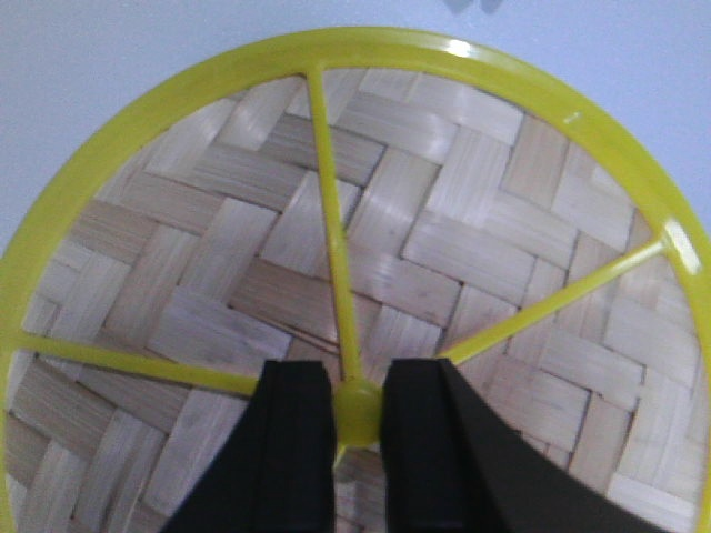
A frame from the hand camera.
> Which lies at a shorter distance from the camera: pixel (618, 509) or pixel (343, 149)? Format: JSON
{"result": "pixel (618, 509)"}
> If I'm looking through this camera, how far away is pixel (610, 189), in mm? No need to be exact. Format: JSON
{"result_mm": 162}
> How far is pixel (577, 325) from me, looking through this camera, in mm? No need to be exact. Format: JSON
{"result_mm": 145}
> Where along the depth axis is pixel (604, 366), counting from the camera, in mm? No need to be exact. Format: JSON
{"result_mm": 143}
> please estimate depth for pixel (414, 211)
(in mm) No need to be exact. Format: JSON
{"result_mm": 150}
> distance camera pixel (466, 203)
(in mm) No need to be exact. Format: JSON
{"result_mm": 153}
